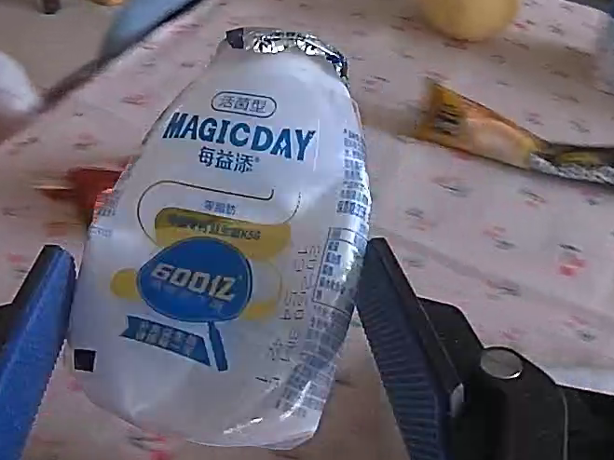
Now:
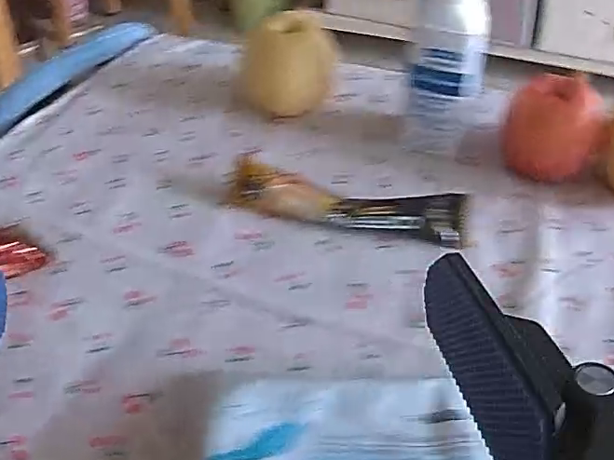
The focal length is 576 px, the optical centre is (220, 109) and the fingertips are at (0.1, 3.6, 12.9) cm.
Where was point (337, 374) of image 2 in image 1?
[553, 358]
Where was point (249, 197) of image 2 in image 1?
[442, 131]
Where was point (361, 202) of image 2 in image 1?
[563, 148]
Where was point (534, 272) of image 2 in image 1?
out of view
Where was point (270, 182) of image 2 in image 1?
[466, 113]
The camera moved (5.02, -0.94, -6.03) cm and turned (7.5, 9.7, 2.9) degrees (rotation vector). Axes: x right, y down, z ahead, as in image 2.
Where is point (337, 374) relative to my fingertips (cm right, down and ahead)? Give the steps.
In image 1: (553, 358)
Lens distortion: too large to triangulate
Depth ≈ 25.1 cm
Right of the camera ≈ 5.6 cm
Down from the camera ≈ 12.7 cm
Offset = (right, down, depth) − fingertips = (5.6, 12.7, 25.1) − (0.1, 3.6, 12.9) = (5.5, 9.1, 12.2) cm
Would the fingertips close on that exact spot? no
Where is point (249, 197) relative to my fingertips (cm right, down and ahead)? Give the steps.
In image 1: (442, 131)
Lens distortion: too large to triangulate
Depth ≈ 36.3 cm
Right of the camera = (x − centre x) × depth ÷ focal length = (249 − 220) × 36.3 ÷ 576 = 1.8 cm
Down from the camera = (y − centre y) × depth ÷ focal length = (197 − 109) × 36.3 ÷ 576 = 5.5 cm
Offset = (right, down, depth) − fingertips = (1.8, 5.5, 36.3) − (0.1, 3.6, 12.9) = (1.7, 1.9, 23.4) cm
Would the fingertips close on that exact spot? no
